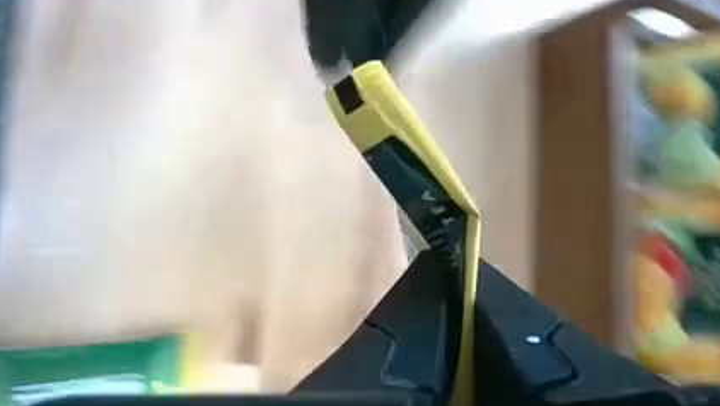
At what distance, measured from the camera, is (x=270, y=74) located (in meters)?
0.198

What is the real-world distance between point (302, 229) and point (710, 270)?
15.8 cm

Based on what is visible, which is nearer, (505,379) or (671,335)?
(505,379)

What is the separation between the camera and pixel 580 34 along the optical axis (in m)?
0.236

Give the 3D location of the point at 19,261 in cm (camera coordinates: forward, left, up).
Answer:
(16.3, 9.5, -1.6)

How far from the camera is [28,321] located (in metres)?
0.163

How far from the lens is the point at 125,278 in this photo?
0.572ft

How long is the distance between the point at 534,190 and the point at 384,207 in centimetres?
7.9

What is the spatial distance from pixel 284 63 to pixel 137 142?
0.057 meters

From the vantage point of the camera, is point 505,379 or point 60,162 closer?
point 505,379

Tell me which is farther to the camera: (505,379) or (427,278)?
(427,278)

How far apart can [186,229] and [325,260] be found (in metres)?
0.049

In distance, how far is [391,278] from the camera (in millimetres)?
216

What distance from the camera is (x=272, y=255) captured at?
0.195 metres

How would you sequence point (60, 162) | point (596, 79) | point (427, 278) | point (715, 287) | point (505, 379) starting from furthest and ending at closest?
point (596, 79)
point (715, 287)
point (60, 162)
point (427, 278)
point (505, 379)

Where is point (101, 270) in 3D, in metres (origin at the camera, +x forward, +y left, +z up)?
(0.172, 0.076, -0.020)

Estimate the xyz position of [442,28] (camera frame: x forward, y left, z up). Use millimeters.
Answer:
(233, -36, 74)

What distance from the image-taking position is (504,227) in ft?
0.792

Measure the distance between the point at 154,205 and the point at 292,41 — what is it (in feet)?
0.247

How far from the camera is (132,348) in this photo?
0.171 m

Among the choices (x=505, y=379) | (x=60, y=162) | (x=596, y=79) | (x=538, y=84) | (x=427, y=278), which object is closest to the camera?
(x=505, y=379)

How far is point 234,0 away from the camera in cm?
19.4

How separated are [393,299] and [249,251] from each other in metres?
0.117
